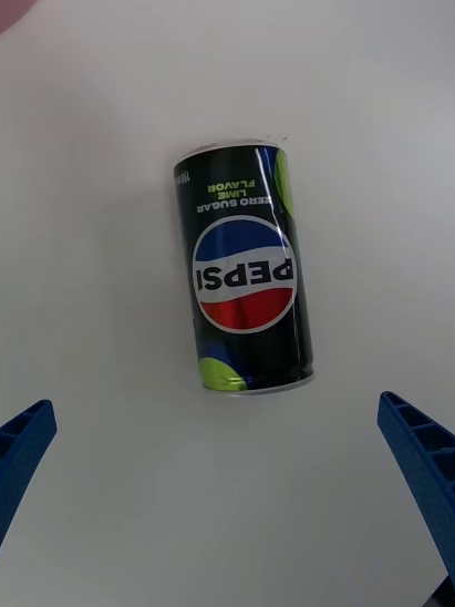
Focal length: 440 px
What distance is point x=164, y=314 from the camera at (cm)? 21.6 centimeters
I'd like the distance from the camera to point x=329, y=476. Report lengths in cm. 23.0 centimeters
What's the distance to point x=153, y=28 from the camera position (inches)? 8.5 inches
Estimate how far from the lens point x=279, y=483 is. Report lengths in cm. 22.6 centimeters
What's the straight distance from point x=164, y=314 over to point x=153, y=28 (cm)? 14.7 centimeters
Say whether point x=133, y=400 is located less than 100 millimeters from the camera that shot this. no
